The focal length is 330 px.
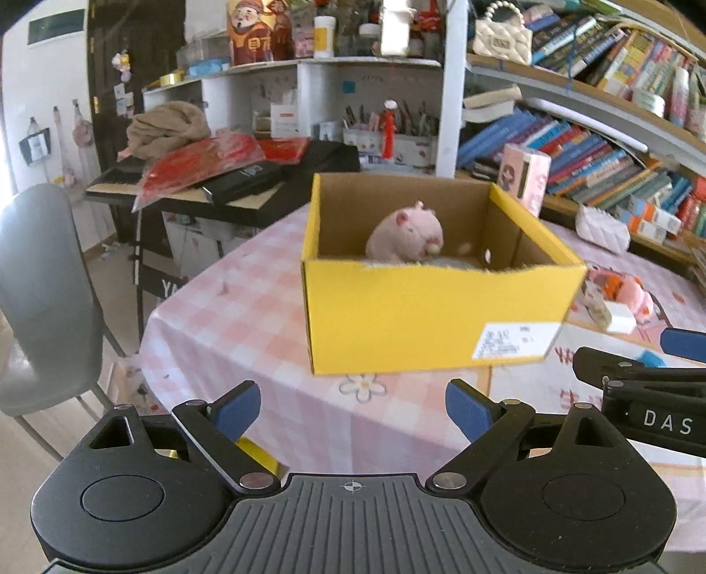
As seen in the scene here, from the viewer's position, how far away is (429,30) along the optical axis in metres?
0.570

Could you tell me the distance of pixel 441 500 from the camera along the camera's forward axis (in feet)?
0.176

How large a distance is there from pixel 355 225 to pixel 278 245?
0.124m

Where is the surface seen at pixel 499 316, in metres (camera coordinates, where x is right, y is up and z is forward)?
(0.120, -0.010, 0.255)

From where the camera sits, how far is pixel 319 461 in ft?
1.078

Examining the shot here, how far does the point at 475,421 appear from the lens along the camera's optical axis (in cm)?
10.9

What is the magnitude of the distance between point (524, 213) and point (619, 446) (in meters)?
0.321

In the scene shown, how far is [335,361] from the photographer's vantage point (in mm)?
276

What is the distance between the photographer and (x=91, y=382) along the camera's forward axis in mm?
637

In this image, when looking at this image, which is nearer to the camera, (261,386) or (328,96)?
(261,386)

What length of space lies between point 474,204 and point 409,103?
63.5 centimetres

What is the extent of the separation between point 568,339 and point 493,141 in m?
0.537

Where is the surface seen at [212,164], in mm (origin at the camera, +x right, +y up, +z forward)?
(-348, 344, 702)

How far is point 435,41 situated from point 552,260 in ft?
2.163

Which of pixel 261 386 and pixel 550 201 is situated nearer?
pixel 261 386

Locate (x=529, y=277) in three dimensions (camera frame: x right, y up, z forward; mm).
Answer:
(136, 22, 232)

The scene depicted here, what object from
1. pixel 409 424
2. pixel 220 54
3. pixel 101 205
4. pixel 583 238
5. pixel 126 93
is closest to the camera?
pixel 409 424

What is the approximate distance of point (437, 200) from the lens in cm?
40.4

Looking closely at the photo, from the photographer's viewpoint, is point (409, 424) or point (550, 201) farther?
point (550, 201)

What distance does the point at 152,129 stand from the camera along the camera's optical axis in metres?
0.825

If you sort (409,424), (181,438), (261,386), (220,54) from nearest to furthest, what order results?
1. (181,438)
2. (409,424)
3. (261,386)
4. (220,54)

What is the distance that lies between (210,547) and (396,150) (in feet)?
3.072

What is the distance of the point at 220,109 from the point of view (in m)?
0.937
